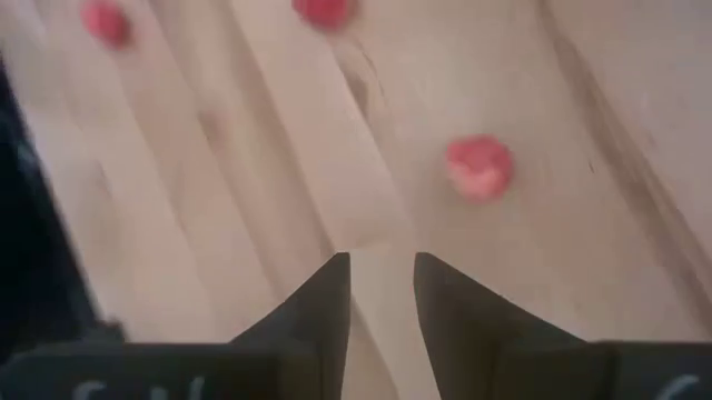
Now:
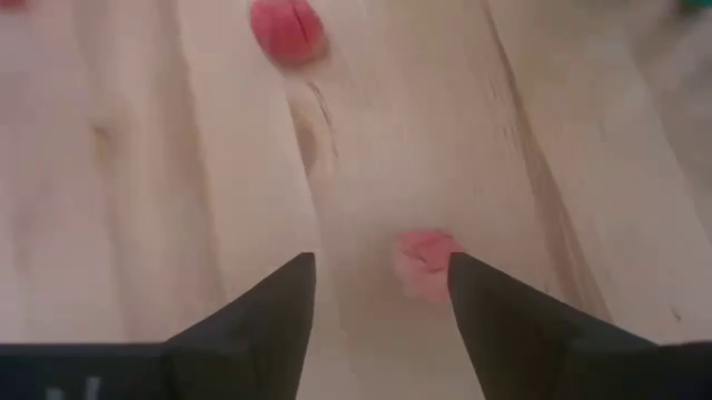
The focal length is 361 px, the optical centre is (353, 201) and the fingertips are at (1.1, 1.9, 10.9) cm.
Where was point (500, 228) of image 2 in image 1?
[537, 121]
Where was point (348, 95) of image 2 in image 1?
[384, 40]
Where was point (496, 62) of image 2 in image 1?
out of view
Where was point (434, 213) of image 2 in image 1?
[476, 123]
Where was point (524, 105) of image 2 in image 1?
[547, 2]
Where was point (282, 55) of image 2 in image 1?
[320, 19]
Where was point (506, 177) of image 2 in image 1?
[537, 73]
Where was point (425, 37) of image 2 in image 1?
out of view
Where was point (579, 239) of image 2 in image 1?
[616, 112]
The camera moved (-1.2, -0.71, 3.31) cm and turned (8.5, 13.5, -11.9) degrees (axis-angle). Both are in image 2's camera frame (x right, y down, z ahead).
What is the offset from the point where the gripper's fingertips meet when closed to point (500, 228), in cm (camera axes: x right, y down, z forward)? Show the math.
Match in image 1: (537, 121)
Lens distortion: small
With the camera's turn undone = (537, 121) rotated by (-8.5, -13.5, 11.9) degrees = (444, 207)
Parallax in x = 444 - 500 = -56 px
Pixels from centre = 444 - 353 = 91 px
Depth = (focal length * move right - pixels from centre * move ahead) / parallax = (361 * (-1.2) - 91 * 3.31) / (-56) = (-433.2 - 301.21) / (-56) = -734.41 / (-56) = 13.1 cm
Right of the camera = (x - centre x) * depth / focal length = (500 - 353) * 13.1 / 361 = 5.3 cm
Down from the camera = (y - centre y) * depth / focal length = (228 - 201) * 13.1 / 361 = 1.0 cm
Offset = (right, down, depth) - fingertips = (5.3, 1.0, 13.1) - (1.1, 1.9, 10.9) = (4.2, -0.9, 2.2) cm
Between the fingers? no
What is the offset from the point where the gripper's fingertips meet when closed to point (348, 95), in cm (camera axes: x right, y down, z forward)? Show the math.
Match in image 1: (384, 40)
Lens distortion: small
With the camera's turn undone = (384, 40) rotated by (-8.5, -13.5, 11.9) degrees = (325, 101)
Parallax in x = 325 - 348 = -23 px
Pixels from centre = 325 - 353 = -28 px
Depth = (focal length * move right - pixels from centre * move ahead) / parallax = (361 * (-1.2) - (-28) * 3.31) / (-23) = (-433.2 - (-92.68)) / (-23) = -340.52 / (-23) = 14.8 cm
Right of the camera = (x - centre x) * depth / focal length = (348 - 353) * 14.8 / 361 = -0.2 cm
Down from the camera = (y - centre y) * depth / focal length = (95 - 201) * 14.8 / 361 = -4.3 cm
Offset = (right, down, depth) - fingertips = (-0.2, -4.3, 14.8) - (1.1, 1.9, 10.9) = (-1.3, -6.2, 3.9) cm
Between the fingers? no
